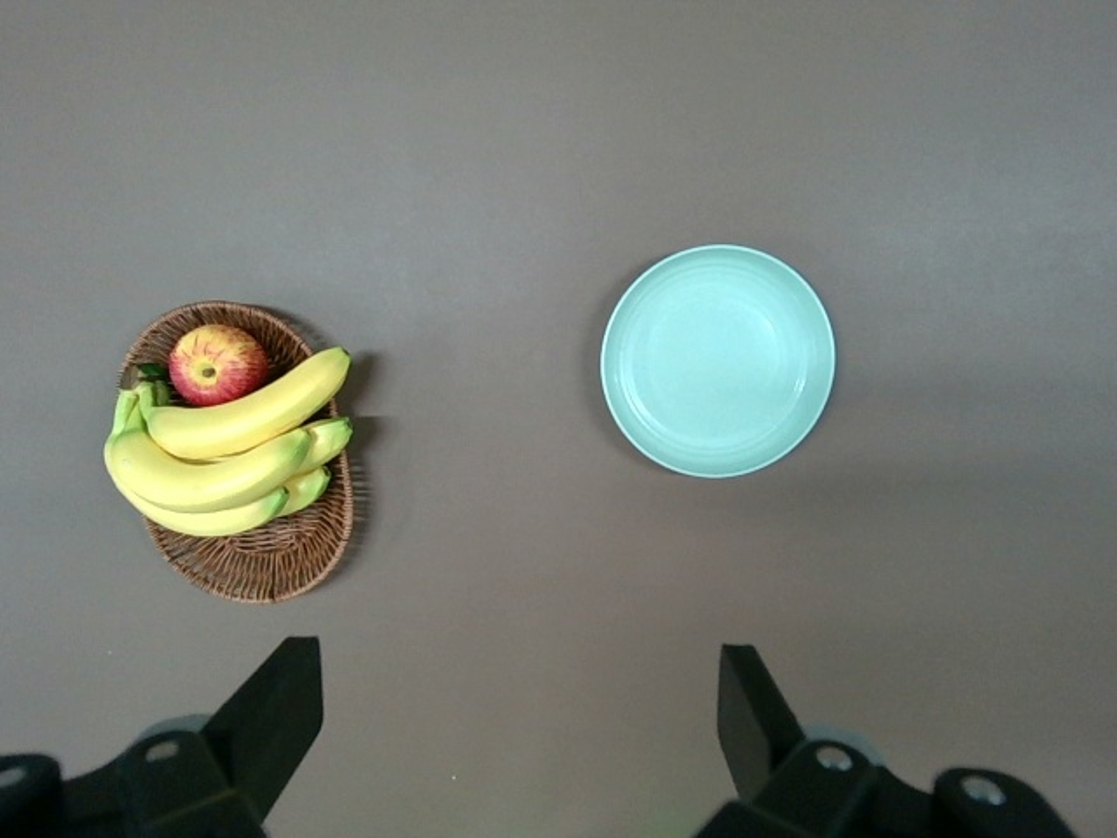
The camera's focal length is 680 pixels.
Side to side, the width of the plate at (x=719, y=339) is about 19.8 centimeters.
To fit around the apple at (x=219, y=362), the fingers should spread 7.5 centimeters.
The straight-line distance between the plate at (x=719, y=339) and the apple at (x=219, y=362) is 42.4 centimeters.
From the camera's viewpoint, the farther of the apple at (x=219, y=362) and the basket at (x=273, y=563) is the basket.
